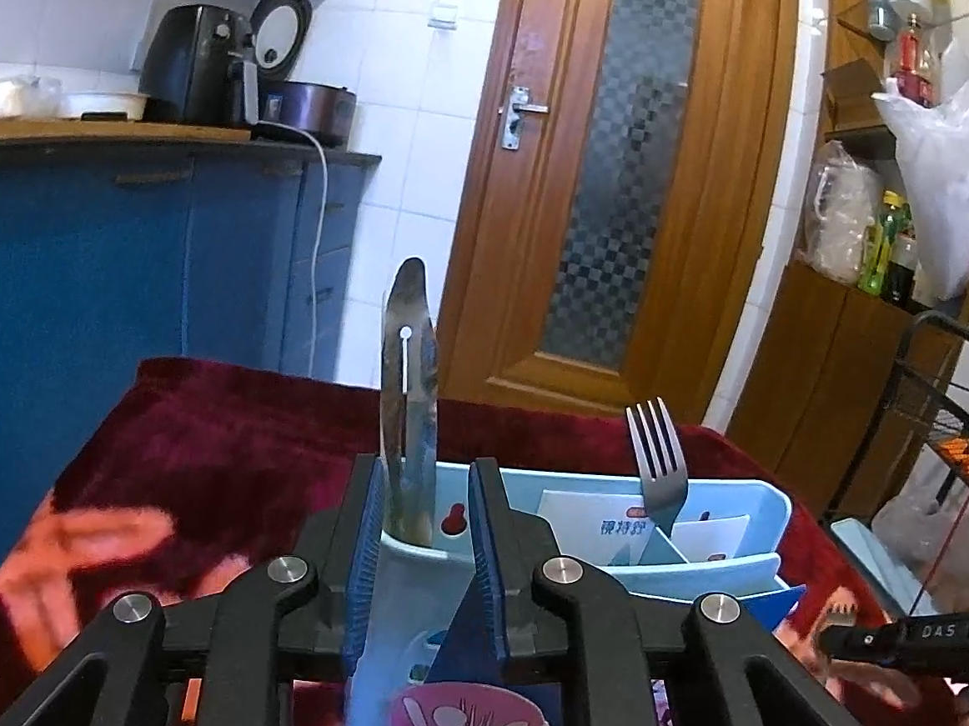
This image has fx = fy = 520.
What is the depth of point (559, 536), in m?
0.194
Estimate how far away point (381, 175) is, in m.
1.434
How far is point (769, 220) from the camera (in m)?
1.198
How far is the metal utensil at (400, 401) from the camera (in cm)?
17.6
